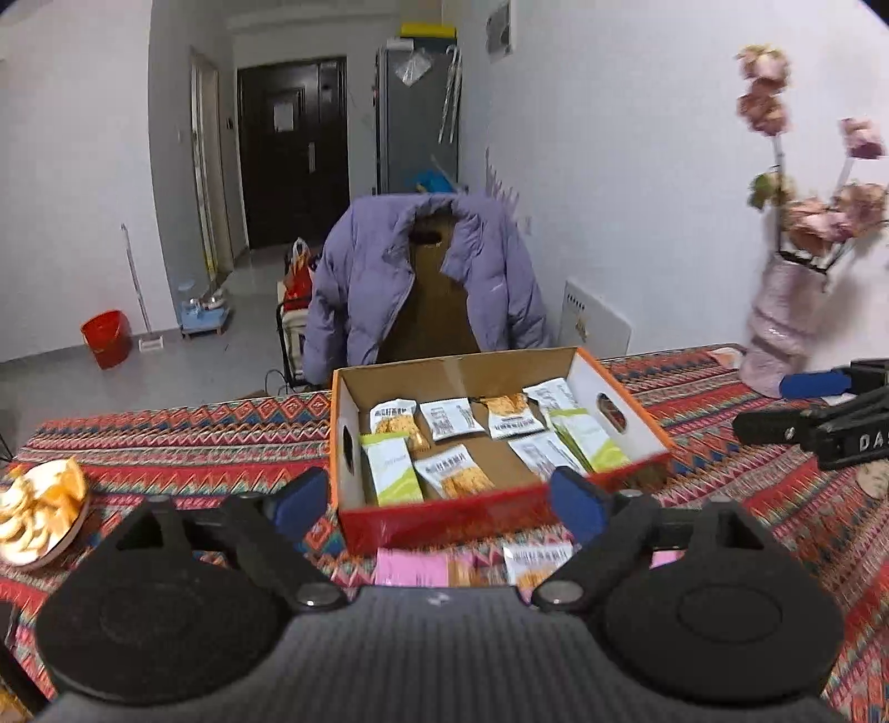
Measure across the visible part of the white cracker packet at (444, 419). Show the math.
Real size ≈ 5.8 cm
Opposite edges: (427, 423), (472, 413)
Size in the image = √((472 − 427)² + (423 − 413)²) = 46 px
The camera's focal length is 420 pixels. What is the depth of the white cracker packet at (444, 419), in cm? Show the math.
Depth = focal length × real size ÷ size in the image = 420 × 5.8 ÷ 46 = 53.0 cm
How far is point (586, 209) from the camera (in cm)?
132.3
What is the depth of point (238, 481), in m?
0.420
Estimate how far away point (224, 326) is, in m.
2.563
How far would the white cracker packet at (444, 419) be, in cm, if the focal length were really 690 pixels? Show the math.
Depth = focal length × real size ÷ size in the image = 690 × 5.8 ÷ 46 = 87.0 cm
